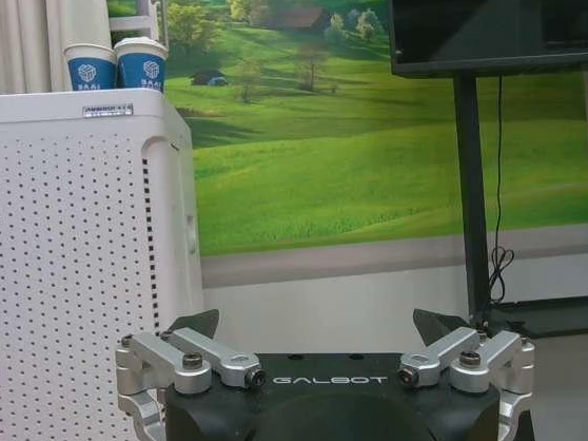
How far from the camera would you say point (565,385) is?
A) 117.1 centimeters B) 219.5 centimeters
A
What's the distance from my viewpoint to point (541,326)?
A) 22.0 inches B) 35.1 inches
B
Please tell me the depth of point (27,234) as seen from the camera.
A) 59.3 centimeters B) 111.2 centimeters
A
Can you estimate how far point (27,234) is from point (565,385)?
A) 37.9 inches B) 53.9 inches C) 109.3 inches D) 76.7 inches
B
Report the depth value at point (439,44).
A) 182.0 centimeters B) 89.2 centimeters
B
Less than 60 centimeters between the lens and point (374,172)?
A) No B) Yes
A
